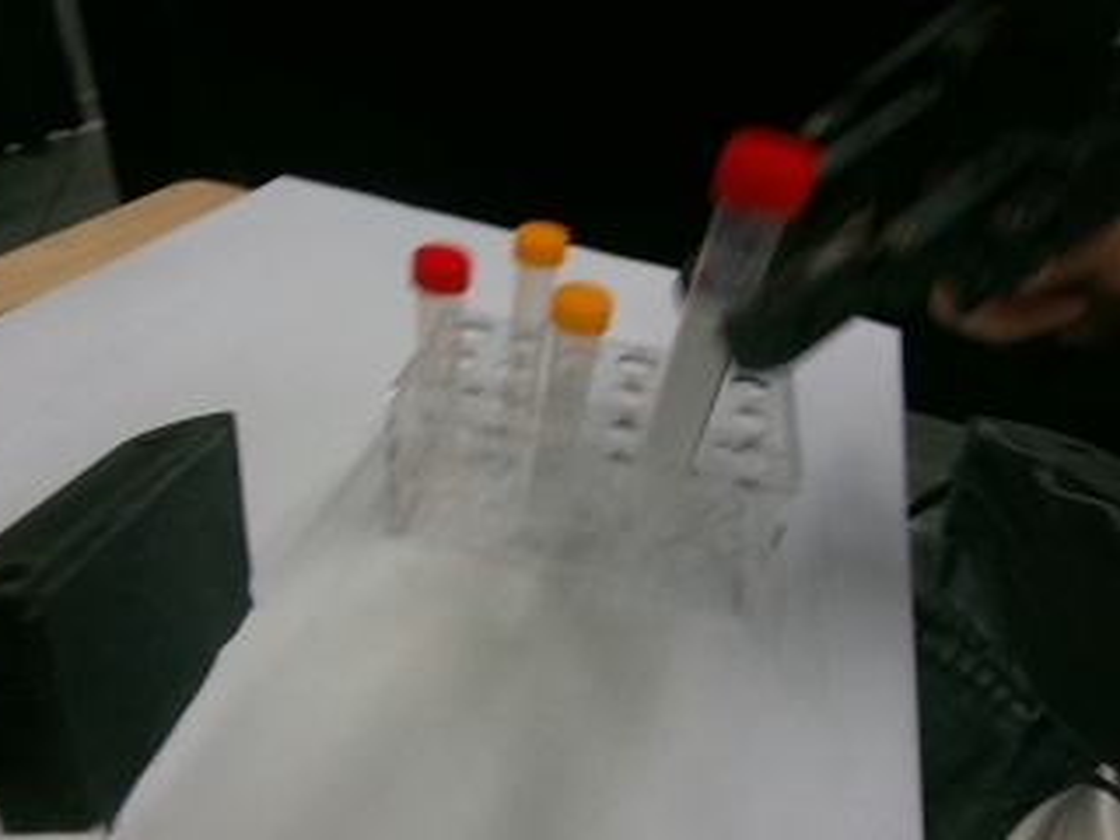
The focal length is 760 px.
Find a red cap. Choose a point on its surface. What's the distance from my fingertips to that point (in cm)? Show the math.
Where the fingertips would meet: pixel (586, 471), depth ≈ 11.4 cm
Red cap: pixel (771, 159), depth ≈ 16.9 cm
Forward = object depth − fingertip depth = 16.9 − 11.4 = 5.5 cm
Right of the fingertips ≈ 4.6 cm
Down from the fingertips ≈ -6.6 cm
Distance = √(forward² + right² + down²) = √(5.5² + 4.6² + (-6.6)²) = 9.7 cm
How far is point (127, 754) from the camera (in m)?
0.070
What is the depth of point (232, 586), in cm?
8.8
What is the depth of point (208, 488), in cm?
8.2
